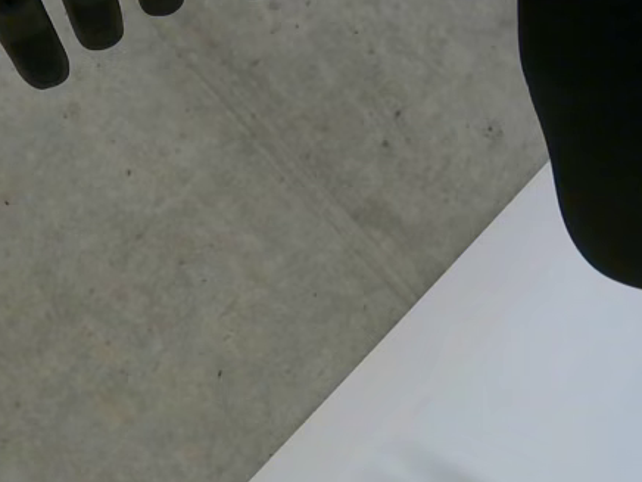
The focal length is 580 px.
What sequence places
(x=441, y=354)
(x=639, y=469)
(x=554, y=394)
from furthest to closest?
(x=441, y=354) > (x=554, y=394) > (x=639, y=469)

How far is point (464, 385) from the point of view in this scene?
1.471 feet

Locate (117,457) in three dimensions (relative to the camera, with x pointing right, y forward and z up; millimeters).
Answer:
(-204, 569, -216)

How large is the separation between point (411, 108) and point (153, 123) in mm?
295

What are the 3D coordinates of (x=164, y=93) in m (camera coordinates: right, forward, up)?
(-0.168, 0.600, 0.157)

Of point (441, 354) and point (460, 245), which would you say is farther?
point (460, 245)

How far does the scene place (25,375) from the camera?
548 mm

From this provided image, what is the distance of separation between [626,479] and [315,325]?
37.7 cm

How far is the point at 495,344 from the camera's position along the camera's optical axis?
1.523 ft

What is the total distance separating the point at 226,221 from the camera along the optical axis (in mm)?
611

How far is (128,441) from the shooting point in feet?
1.878

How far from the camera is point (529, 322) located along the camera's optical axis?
1.487ft

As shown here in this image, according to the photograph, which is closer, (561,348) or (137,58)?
(561,348)

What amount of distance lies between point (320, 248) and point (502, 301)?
0.206m

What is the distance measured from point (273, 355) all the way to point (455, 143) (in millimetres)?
324

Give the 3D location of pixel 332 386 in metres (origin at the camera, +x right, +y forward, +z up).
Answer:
(0.011, 0.633, -0.157)

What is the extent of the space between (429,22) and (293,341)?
1.331 ft

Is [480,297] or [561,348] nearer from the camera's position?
[561,348]

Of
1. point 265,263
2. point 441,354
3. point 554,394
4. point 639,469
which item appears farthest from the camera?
point 265,263

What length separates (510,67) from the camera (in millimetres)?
719

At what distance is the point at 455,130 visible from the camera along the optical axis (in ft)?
2.271

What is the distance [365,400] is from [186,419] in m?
0.185

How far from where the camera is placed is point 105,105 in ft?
1.908
